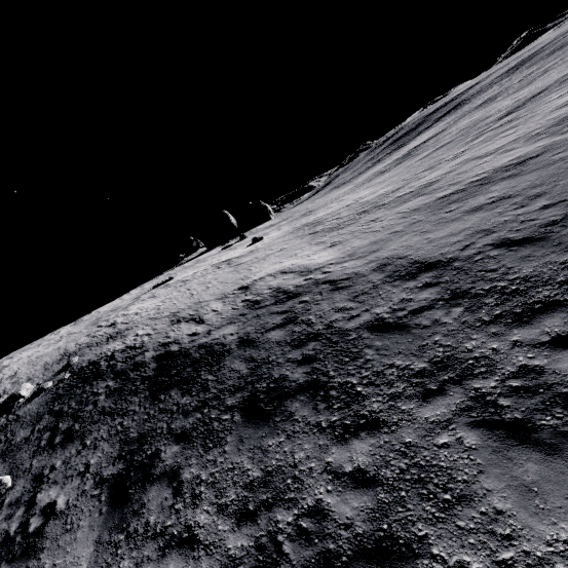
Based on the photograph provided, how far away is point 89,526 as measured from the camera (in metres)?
8.01

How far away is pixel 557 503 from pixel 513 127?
23579mm

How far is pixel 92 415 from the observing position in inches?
521

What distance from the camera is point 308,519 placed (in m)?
5.23

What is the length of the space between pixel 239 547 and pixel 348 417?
2.96 meters

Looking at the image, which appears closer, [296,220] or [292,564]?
[292,564]

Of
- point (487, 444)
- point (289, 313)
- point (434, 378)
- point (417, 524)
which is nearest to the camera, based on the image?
point (417, 524)

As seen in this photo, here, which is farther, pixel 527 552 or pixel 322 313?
pixel 322 313

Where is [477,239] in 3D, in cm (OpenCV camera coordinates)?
(591, -133, 990)

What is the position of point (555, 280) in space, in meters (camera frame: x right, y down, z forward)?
(5.59, -0.05, 6.59)

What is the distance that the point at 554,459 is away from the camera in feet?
13.1

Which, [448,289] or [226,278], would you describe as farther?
[226,278]

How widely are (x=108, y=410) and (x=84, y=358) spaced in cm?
823

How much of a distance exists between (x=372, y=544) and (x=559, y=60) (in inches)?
1997

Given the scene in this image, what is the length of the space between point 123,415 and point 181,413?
3.29m

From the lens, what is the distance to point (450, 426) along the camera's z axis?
5.16 meters

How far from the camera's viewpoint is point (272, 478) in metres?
6.40

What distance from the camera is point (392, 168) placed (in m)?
40.7

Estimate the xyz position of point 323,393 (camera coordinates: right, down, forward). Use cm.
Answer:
(94, 264, 773)

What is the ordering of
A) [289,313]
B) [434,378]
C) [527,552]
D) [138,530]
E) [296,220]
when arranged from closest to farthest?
[527,552] < [434,378] < [138,530] < [289,313] < [296,220]

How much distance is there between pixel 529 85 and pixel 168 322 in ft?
132

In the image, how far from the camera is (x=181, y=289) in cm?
2665

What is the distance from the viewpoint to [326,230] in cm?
2352
